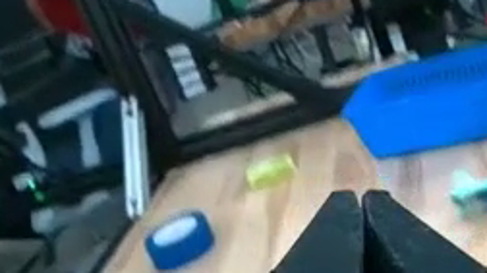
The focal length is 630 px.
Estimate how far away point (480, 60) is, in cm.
62.4
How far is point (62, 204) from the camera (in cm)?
86.0
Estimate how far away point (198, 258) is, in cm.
55.5
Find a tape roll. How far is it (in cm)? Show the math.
Position in the image: (180, 239)
Edges: (149, 256), (210, 226)
Apparent size = sqrt((210 - 149)^2 + (256 - 226)^2) = 68 px
Physical size ≈ 5.9 cm
Depth = focal length * physical size / apparent size = 630 * 5.9 / 68 = 54.7 cm
